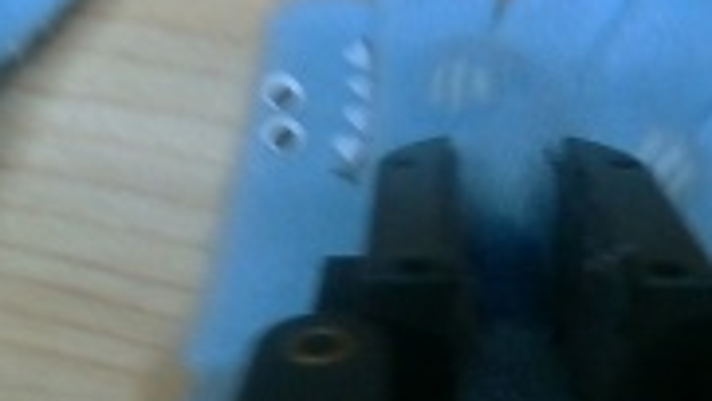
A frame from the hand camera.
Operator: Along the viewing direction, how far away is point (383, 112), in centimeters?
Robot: 11.3 cm.
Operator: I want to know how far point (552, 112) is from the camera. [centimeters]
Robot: 10.9 cm.
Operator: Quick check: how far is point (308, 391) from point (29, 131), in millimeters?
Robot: 88 mm.
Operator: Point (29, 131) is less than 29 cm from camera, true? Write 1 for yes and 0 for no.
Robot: 1
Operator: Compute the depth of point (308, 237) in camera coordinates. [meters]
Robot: 0.102 m.
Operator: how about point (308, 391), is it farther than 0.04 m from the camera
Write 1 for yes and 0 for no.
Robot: 1
